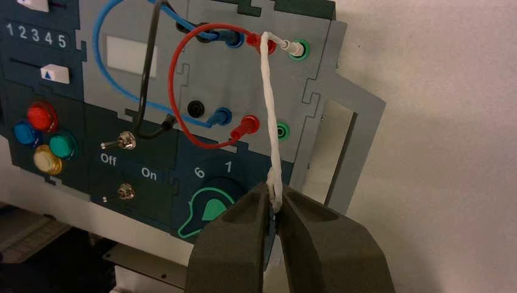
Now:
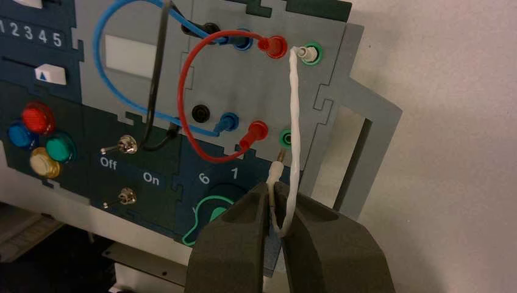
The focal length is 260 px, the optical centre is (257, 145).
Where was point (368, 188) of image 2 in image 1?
[356, 179]
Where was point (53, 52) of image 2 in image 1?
[58, 52]
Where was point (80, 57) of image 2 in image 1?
[83, 57]
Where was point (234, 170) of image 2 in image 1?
[228, 163]
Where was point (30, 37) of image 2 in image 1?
[36, 39]
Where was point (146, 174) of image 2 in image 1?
[144, 169]
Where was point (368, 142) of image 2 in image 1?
[354, 134]
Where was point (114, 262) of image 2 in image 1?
[115, 264]
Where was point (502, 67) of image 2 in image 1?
[485, 64]
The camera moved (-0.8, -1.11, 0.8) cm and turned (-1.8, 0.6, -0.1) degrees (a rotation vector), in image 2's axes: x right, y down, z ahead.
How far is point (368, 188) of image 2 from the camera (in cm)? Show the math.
In image 1: (356, 179)
Lens distortion: small
Corrected for the turn = (356, 179) rotated by (1.8, -0.6, 0.1) degrees = (352, 171)
Parallax in y = 171 - 188 = -17 px
Pixels from centre = 171 - 145 = 26 px
Depth = (focal length * move down - pixels from centre * move ahead) / parallax = (260 * (-1.11) - 26 * 0.8) / (-17) = (-288.6 - 20.8) / (-17) = -309.4 / (-17) = 18.2 cm
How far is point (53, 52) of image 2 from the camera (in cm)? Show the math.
In image 1: (58, 52)
Lens distortion: small
Corrected for the turn = (58, 52) rotated by (1.8, -0.6, 0.1) degrees = (51, 42)
Parallax in y = 42 - 52 = -10 px
Pixels from centre = 42 - 145 = -103 px
Depth = (focal length * move down - pixels from centre * move ahead) / parallax = (260 * (-1.11) - (-103) * 0.8) / (-10) = (-288.6 - (-82.4)) / (-10) = -206.2 / (-10) = 20.6 cm
